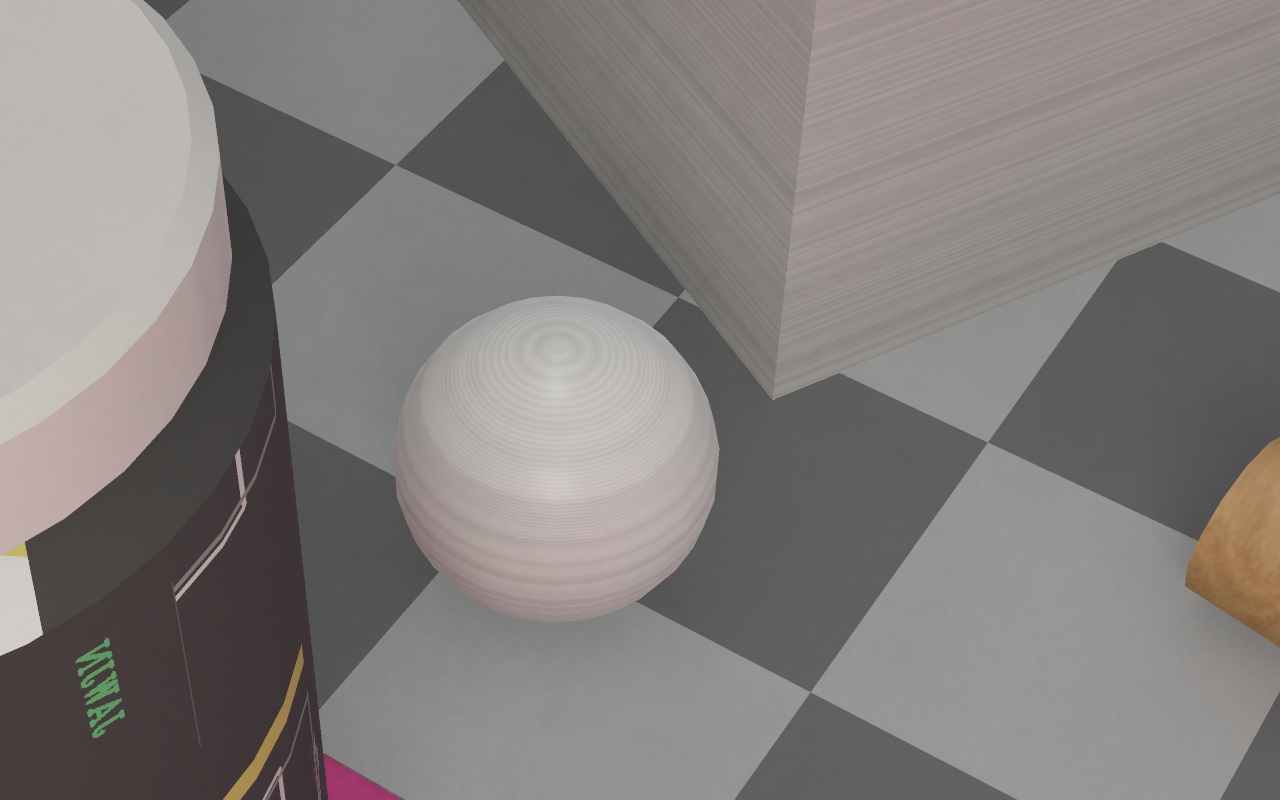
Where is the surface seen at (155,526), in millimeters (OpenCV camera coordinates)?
(-37, 10, 192)

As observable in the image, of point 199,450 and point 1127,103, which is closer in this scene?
point 199,450

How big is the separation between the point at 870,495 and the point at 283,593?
0.147m

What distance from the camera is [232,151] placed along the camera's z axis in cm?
39.7

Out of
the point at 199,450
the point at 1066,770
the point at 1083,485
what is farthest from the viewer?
the point at 1083,485

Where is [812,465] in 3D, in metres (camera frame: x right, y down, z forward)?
(0.025, 0.009, 0.357)

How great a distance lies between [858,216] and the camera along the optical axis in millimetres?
345

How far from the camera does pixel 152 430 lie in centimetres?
19.0

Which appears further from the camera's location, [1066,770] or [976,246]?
[976,246]

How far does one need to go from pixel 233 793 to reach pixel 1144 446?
0.587 ft

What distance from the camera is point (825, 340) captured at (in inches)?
14.24

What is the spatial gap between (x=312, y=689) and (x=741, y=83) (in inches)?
4.92

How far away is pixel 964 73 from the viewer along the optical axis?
33.5 cm

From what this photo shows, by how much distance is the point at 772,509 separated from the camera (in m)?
0.351

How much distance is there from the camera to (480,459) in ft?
1.012

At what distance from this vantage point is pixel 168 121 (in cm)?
19.5

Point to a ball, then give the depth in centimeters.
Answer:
[556,459], 30.7 centimeters
